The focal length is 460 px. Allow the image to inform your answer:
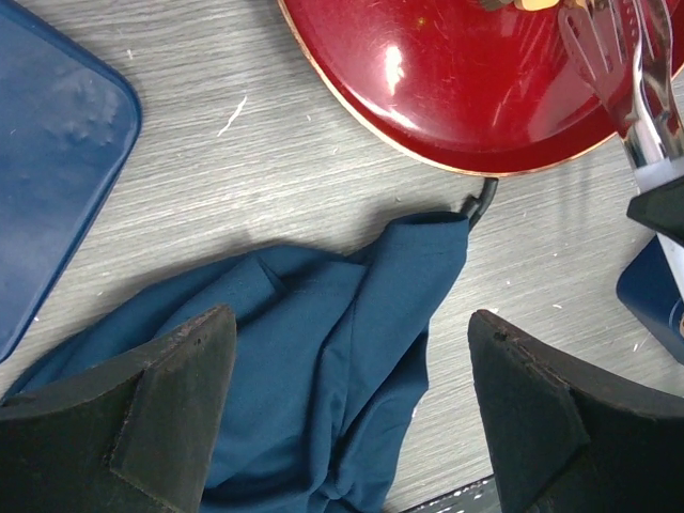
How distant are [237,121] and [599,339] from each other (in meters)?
0.37

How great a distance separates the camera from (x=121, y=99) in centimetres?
22.6

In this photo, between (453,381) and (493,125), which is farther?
(453,381)

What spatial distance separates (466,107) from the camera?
11.24 inches

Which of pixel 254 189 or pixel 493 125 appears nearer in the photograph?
pixel 254 189

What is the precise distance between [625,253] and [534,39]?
205mm

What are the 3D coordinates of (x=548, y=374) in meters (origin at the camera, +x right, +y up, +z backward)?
(0.040, -0.023, -0.088)

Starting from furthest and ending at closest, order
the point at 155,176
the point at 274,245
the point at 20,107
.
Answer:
the point at 274,245
the point at 155,176
the point at 20,107

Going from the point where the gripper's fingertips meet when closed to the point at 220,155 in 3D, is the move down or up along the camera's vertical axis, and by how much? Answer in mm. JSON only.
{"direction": "up", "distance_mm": 75}

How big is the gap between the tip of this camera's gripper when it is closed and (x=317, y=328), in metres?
0.14

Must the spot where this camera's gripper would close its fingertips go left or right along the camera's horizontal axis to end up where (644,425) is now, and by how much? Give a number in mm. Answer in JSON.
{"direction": "right", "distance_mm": 36}

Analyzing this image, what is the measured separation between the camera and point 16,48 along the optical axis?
0.685 ft

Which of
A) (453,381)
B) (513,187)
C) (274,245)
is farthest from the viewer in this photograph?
(453,381)

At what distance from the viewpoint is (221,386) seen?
0.438 ft

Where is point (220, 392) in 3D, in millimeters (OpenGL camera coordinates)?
(-34, -39, -132)

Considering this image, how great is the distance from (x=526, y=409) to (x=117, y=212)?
0.767 ft

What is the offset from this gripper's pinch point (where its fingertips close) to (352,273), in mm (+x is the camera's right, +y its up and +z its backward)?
(4, 9, -134)

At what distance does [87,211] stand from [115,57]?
7.8 centimetres

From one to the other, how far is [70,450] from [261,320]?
0.658ft

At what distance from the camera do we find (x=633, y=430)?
5.9 cm

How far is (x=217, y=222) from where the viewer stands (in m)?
0.27

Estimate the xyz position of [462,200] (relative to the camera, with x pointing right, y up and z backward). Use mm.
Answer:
(83, 38, -314)

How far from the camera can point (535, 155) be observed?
297 millimetres

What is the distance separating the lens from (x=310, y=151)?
0.27m

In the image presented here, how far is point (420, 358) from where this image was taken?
33.0cm

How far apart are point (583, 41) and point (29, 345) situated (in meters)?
0.36
